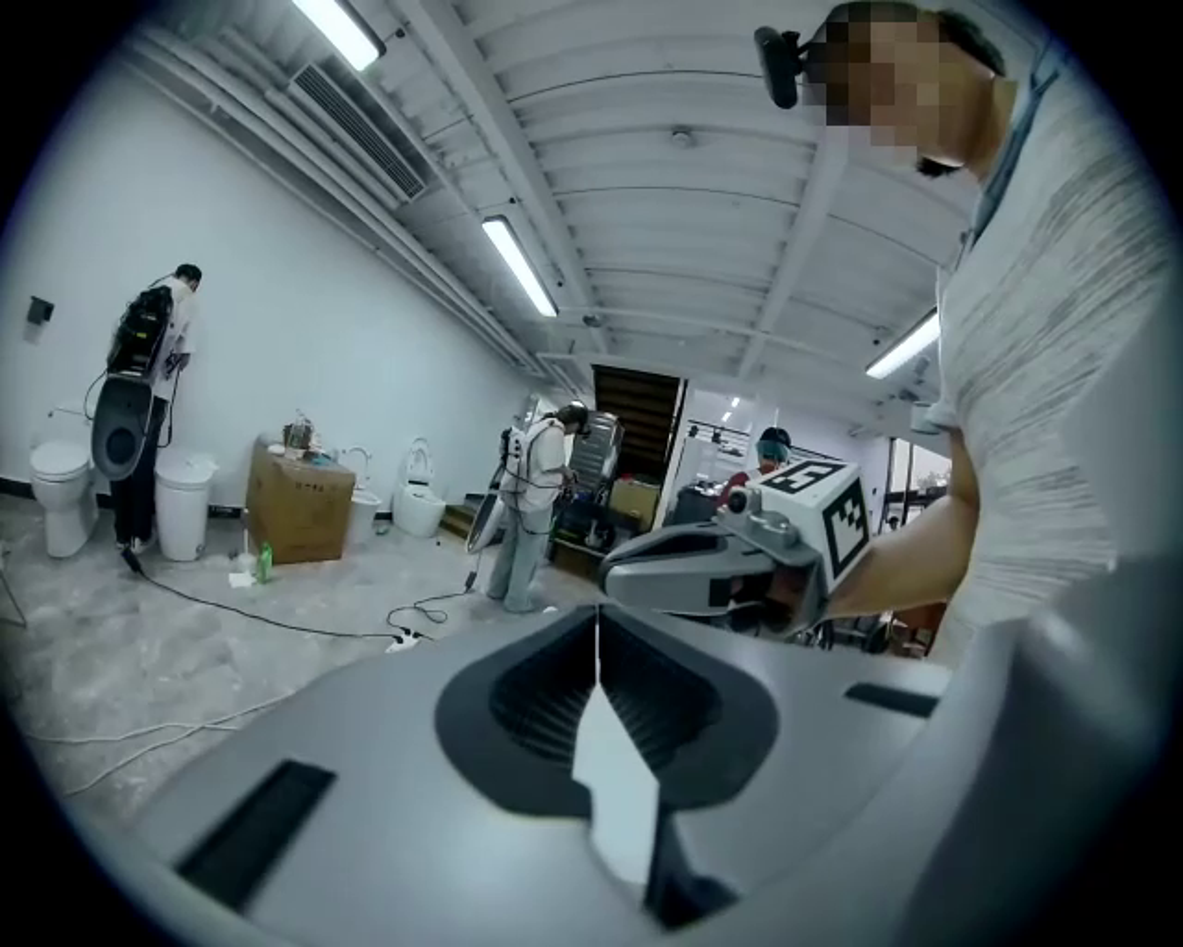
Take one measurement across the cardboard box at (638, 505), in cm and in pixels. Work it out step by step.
Actual span ≈ 50.3 cm
Endpoints: (611, 498), (654, 510)
Span in pixels = √((654 - 611)² + (510 - 498)²) = 45 px
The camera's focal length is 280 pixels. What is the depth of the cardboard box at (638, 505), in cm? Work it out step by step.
Distance from the camera = focal length · actual span / span in pixels = 280 · 50.3 / 45 = 313.0 cm
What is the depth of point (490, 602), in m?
1.824
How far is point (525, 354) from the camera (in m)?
3.623
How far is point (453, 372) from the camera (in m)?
3.016
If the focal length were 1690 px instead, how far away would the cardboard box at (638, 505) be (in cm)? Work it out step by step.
Distance from the camera = focal length · actual span / span in pixels = 1690 · 50.3 / 45 = 1889.0 cm
